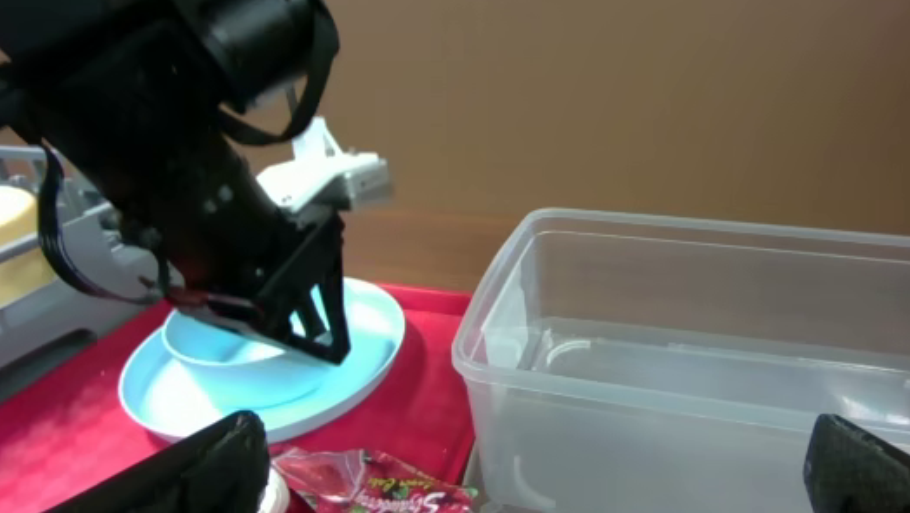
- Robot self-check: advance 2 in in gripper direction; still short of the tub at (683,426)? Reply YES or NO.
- YES
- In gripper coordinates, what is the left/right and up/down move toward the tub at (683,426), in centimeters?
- Go 6.1 cm to the right and 10.1 cm down.
